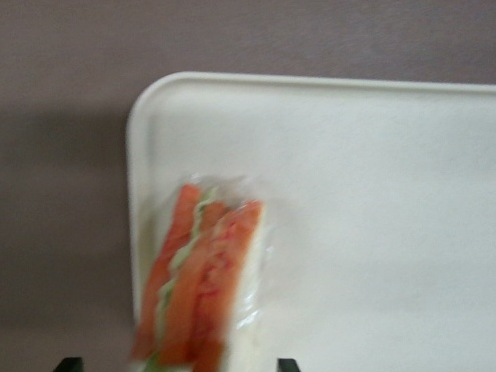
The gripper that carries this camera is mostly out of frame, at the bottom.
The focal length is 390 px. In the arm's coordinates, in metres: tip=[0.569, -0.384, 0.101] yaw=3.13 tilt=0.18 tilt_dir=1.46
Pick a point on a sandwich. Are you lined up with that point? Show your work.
Sandwich: at (202, 288)
Where the gripper would land: (182, 368)
Gap right in the image ≈ 0.008 m
Gap up in the image ≈ 0.025 m
Image right, in the arm's axes = (cos(yaw), sin(yaw)) = (cos(3.13), sin(3.13)) = (-1.000, 0.012)
Image up, in the arm's axes = (-sin(yaw), cos(yaw)) = (-0.012, -1.000)
Move = gap right × image right + gap up × image up = 0.008 × (-1.000, 0.012) + 0.025 × (-0.012, -1.000) = (-0.008, -0.025) m
Goal = tip + move = (0.569, -0.384) + (-0.008, -0.025) = (0.561, -0.409) m
Distance to move = √((-0.008)² + (-0.025)²) = 0.026 m
Lined up (within 0.02 m)? 0.026 ≥ 0.02, so no
